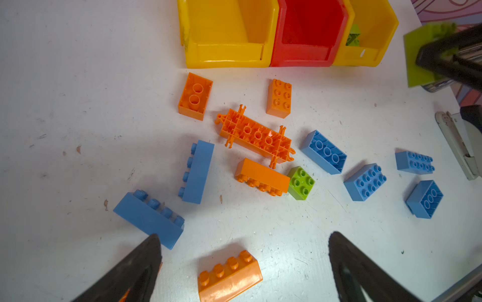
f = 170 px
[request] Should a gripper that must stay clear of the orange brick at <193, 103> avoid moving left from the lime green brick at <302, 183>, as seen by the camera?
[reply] Yes
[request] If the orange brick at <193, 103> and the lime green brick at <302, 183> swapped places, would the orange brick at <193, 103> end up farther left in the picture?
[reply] No
